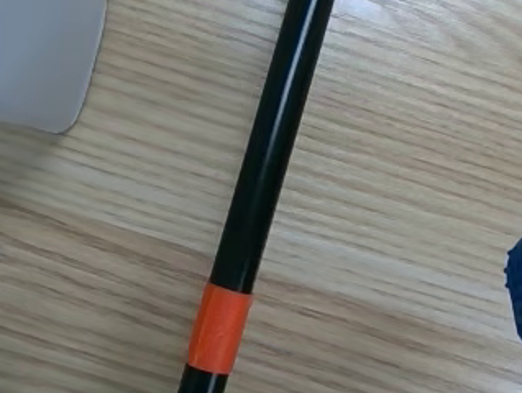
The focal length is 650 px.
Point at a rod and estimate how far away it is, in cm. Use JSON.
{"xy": [284, 92], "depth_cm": 16.7}
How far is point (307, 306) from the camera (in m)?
0.190
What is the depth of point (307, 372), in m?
0.192
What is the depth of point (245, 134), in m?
0.184
